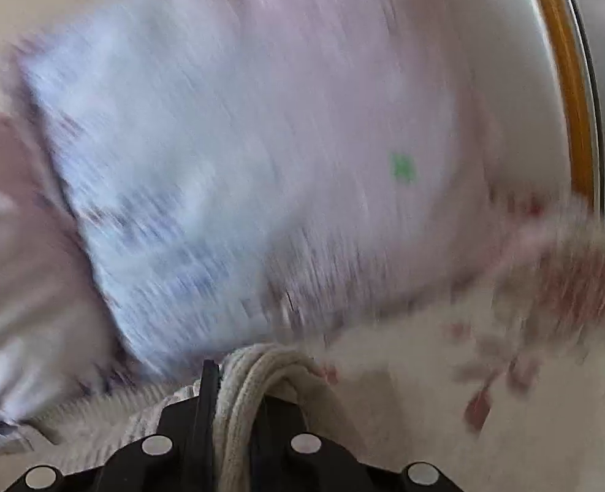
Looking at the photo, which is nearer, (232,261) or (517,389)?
(517,389)

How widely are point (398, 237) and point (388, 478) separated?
0.254 metres

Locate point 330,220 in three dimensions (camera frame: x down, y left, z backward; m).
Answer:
(-0.020, -0.022, -0.304)

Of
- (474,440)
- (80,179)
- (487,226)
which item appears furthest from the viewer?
(487,226)

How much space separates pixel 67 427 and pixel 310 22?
449mm

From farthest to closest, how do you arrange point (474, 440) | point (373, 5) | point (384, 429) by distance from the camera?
point (373, 5)
point (384, 429)
point (474, 440)

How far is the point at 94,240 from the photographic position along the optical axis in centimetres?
32.1

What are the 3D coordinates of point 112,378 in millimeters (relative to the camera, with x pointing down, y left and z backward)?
(139, 196, -342)

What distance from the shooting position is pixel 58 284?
32.0cm

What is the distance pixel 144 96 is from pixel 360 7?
0.199 meters

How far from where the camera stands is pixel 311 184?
296 mm

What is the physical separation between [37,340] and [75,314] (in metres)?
0.050

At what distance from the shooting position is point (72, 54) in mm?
282

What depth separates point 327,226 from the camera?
30.5 centimetres

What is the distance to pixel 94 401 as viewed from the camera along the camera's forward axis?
31.5 cm

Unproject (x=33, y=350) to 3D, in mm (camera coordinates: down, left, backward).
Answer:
(104, 267, -299)

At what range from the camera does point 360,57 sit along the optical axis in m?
0.278

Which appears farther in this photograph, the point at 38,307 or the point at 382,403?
the point at 38,307

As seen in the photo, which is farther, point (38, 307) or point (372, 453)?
point (38, 307)

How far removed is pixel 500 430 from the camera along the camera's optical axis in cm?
20.8

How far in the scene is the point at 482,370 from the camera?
260mm

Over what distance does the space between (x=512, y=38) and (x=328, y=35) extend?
0.320 metres

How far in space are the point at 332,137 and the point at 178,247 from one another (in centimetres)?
15.6
